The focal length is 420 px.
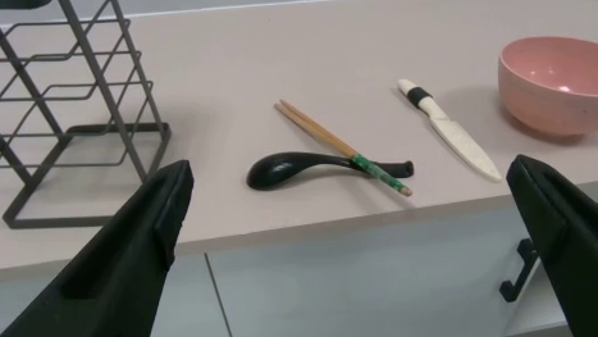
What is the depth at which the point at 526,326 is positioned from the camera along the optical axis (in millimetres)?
650

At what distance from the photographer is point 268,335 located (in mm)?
501

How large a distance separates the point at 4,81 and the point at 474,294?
0.699 m

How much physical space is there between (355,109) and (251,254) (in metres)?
0.227

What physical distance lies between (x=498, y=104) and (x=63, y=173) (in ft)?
1.654

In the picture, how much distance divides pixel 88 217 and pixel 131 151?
0.229 ft

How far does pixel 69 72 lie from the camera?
644 millimetres

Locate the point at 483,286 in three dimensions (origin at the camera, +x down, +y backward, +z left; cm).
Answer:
(14.9, -51.1, -23.4)

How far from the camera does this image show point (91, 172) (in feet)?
1.479

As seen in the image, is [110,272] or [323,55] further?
[323,55]

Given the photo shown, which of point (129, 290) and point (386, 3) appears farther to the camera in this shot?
point (386, 3)

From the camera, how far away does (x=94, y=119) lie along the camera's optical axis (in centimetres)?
53.0

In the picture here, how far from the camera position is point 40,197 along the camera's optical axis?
42.5cm

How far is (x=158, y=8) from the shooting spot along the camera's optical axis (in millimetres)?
827

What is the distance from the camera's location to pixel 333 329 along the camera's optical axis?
51.8 cm

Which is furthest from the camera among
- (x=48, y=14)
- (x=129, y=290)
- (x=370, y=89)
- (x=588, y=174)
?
(x=48, y=14)

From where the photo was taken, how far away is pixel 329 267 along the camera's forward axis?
43.2 centimetres

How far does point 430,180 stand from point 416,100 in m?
0.143

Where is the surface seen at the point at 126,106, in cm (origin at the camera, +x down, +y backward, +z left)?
(-7.6, -55.5, 21.7)

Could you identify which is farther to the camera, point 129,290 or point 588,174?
point 588,174

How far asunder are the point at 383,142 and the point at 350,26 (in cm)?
35.2

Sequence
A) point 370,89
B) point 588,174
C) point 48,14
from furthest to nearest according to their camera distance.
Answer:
point 48,14, point 370,89, point 588,174

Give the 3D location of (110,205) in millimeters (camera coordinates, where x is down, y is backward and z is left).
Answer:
(36, -409, 177)
